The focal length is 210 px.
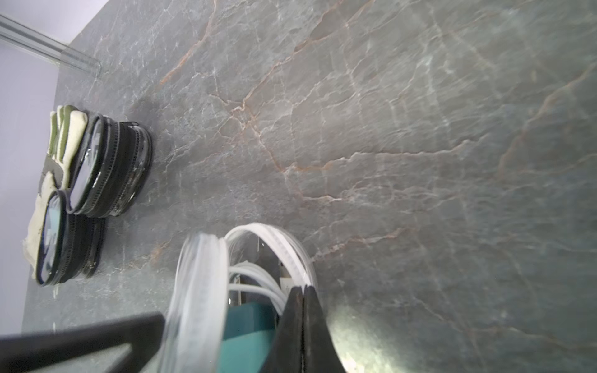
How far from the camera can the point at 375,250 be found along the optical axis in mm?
107

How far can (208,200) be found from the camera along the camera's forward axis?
17.1cm

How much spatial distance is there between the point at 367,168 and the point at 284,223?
6.0 centimetres

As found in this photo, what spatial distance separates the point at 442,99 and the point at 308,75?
0.257 feet

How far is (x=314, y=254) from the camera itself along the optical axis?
0.122m

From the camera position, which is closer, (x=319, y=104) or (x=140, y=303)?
(x=319, y=104)

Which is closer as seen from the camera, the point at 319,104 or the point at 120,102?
the point at 319,104

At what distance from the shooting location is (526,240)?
8.1 centimetres

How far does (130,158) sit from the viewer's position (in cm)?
20.5

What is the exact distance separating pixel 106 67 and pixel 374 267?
0.438 m

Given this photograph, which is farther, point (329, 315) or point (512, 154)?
point (329, 315)

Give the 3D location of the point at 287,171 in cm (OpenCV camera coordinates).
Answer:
(-0.8, -0.6, 13.8)

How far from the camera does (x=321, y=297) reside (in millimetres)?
117

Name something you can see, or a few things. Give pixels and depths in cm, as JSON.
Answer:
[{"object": "beige glove", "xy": [64, 129], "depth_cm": 32.8}]

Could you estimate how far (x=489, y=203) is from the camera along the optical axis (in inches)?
3.44

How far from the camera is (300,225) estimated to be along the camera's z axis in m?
0.129

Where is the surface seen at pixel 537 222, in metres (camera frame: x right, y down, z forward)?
(0.091, 0.015, 0.080)

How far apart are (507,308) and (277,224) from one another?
0.113 metres
